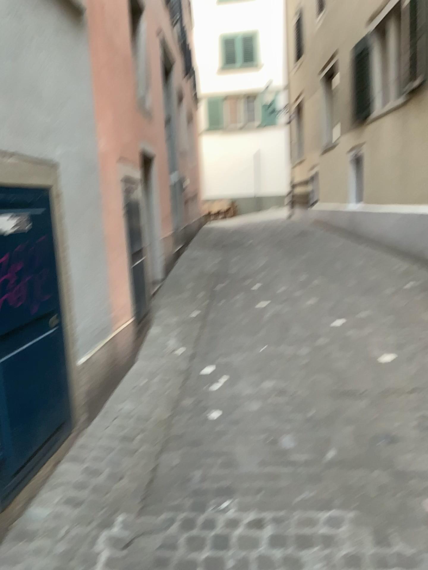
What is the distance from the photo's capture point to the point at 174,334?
425 centimetres

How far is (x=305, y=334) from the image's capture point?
4.09 meters

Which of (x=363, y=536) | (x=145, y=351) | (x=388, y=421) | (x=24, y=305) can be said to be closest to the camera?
(x=363, y=536)

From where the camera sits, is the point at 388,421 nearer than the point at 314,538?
No

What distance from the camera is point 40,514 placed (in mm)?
2002

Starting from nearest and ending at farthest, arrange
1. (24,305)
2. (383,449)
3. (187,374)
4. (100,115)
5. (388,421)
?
(24,305) < (383,449) < (388,421) < (100,115) < (187,374)

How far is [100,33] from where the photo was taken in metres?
3.02

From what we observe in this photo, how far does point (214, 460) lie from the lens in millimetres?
2398

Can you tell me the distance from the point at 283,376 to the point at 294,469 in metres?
1.06

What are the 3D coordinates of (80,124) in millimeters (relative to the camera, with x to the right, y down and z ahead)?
(-764, -901, 2711)

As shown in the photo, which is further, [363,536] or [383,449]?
[383,449]

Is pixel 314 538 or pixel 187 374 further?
pixel 187 374

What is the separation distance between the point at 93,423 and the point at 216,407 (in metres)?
0.73

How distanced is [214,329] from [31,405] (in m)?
2.45

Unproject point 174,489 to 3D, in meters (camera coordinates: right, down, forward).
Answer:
(-0.19, 0.95, 2.20)

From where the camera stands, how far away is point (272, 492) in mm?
2141

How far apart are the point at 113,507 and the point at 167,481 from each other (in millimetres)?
285

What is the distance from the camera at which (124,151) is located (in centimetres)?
371

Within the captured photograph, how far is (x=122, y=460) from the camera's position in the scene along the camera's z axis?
240 cm

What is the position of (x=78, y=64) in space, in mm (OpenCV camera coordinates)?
(-769, -1231, 2686)

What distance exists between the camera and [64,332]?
95.4 inches

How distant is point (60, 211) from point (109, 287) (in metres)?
0.80

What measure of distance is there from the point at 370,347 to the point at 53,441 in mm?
2442
